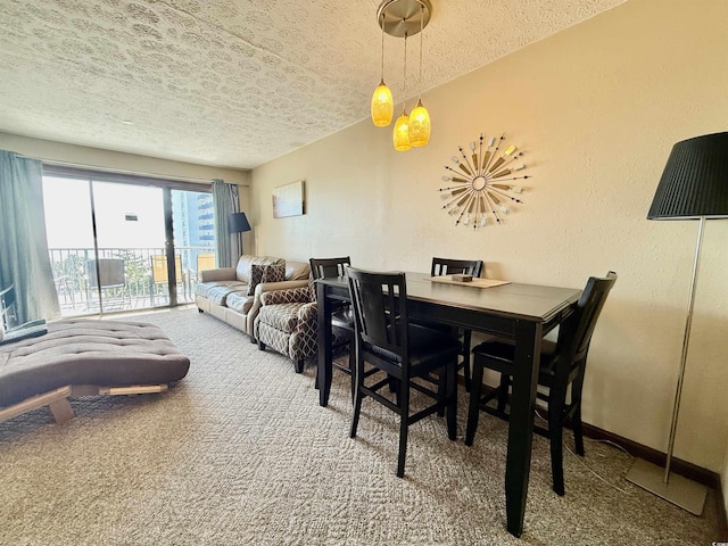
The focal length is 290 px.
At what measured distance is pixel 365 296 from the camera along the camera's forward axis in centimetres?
145

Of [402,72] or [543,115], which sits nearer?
[543,115]

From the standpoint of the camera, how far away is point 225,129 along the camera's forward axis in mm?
3430

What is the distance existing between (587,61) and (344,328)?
2.22m

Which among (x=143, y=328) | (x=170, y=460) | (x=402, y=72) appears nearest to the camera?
(x=170, y=460)

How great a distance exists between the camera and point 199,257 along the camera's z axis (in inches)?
214

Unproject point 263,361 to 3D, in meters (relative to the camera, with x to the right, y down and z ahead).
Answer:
(-0.98, 0.85, 2.79)

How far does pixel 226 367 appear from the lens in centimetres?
262

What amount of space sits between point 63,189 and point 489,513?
5972 millimetres

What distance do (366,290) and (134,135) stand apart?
4.07 meters

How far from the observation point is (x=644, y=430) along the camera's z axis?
62.4 inches

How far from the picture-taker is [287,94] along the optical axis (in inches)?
103

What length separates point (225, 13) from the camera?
1.67 m

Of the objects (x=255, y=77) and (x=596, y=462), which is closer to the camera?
(x=596, y=462)

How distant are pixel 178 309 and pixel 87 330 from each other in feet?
8.57

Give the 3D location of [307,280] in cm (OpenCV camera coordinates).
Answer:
(-72, 9, 365)

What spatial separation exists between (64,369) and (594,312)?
291 cm

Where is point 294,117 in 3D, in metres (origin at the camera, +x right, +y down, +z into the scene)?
(-0.76, -1.68, 3.12)

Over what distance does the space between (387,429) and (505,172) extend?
193 cm

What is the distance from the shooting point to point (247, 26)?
5.83 feet

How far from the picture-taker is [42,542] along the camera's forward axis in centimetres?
108

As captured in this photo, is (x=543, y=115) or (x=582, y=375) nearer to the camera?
(x=582, y=375)

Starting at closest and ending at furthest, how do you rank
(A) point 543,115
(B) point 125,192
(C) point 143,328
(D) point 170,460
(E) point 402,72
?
(D) point 170,460, (A) point 543,115, (E) point 402,72, (C) point 143,328, (B) point 125,192
